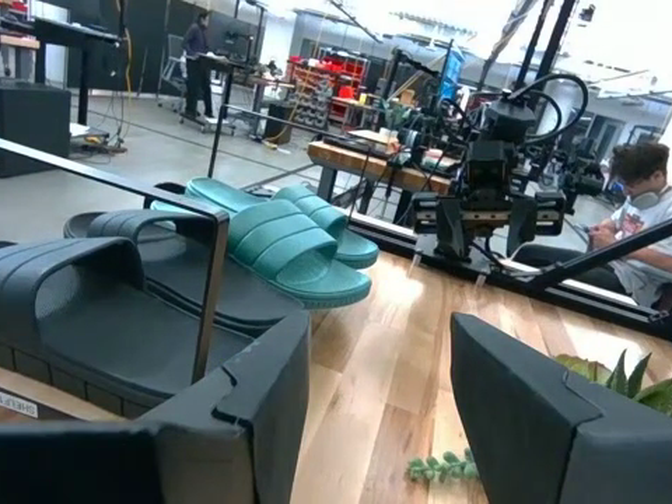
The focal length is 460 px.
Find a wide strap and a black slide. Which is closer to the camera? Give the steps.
Wide strap: pixel (273, 233), depth ≈ 43.4 cm
Black slide: pixel (86, 324), depth ≈ 27.9 cm
Depths: 27.9 < 43.4
Answer: black slide
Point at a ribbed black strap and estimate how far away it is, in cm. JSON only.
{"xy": [123, 223], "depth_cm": 35.0}
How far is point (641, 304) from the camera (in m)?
0.810
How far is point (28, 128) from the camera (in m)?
3.048
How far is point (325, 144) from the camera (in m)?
1.915
